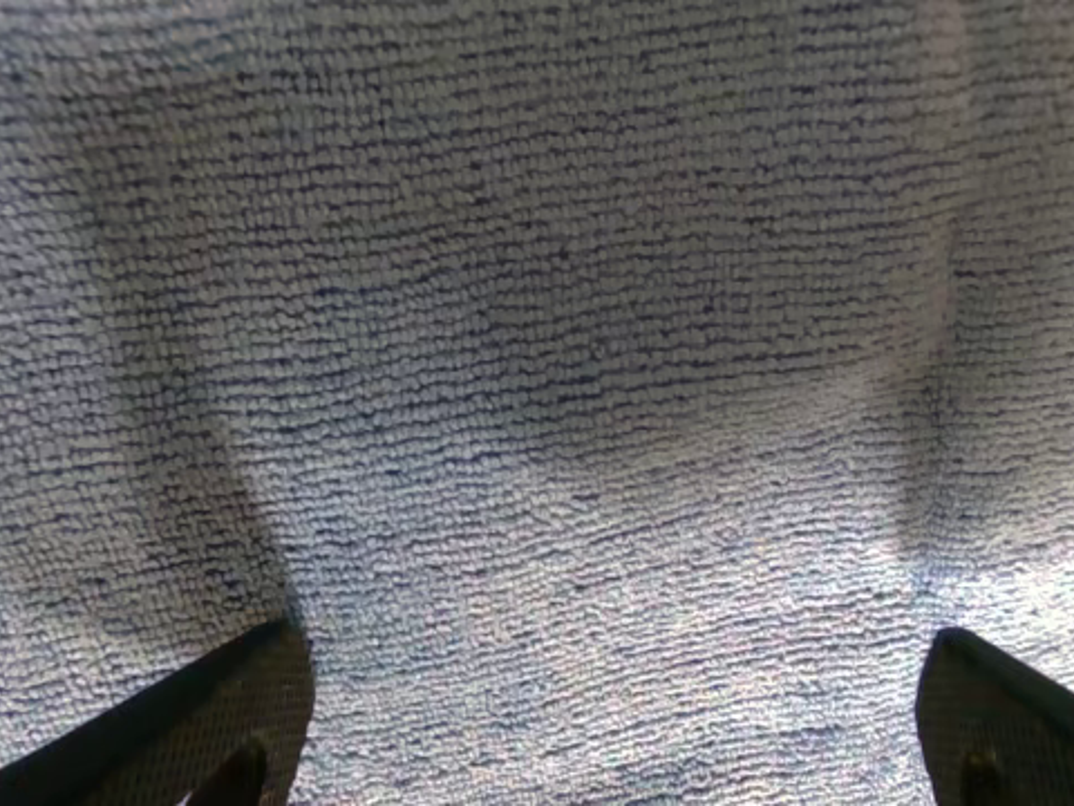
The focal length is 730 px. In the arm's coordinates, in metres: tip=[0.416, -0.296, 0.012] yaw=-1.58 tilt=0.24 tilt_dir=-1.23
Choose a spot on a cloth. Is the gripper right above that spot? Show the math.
Cloth: at (654, 348)
Where the gripper would land: (578, 592)
Offset right in the picture ≈ 0.010 m
Offset up in the picture ≈ 0.038 m
Picture right, in the arm's axes = (cos(yaw), sin(yaw)) = (cos(-1.58), sin(-1.58)) = (-0.009, -1.000)
Picture up, in the arm's axes = (-sin(yaw), cos(yaw)) = (1.000, -0.009)
Move = offset right × picture right + offset up × picture up = 0.010 × (-0.009, -1.000) + 0.038 × (1.000, -0.009) = (0.038, -0.010) m
Goal = tip + move = (0.416, -0.296) + (0.038, -0.010) = (0.454, -0.306) m
Distance to move = √(0.038² + (-0.010)²) = 0.039 m
Lined up (within 0.02 m)? 0.039 ≥ 0.02, so no
